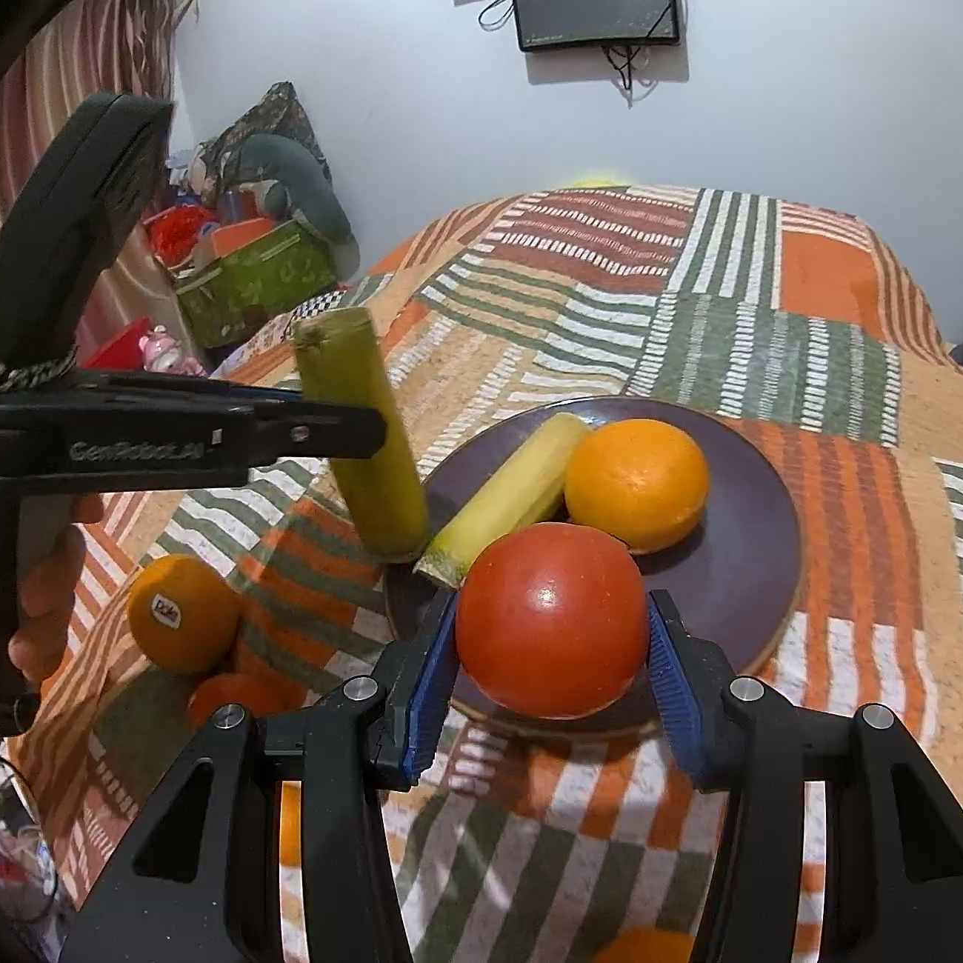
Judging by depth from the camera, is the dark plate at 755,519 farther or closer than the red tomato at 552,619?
Farther
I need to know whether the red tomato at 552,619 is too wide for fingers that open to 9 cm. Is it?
No
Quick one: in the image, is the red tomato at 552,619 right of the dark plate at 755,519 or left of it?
Left
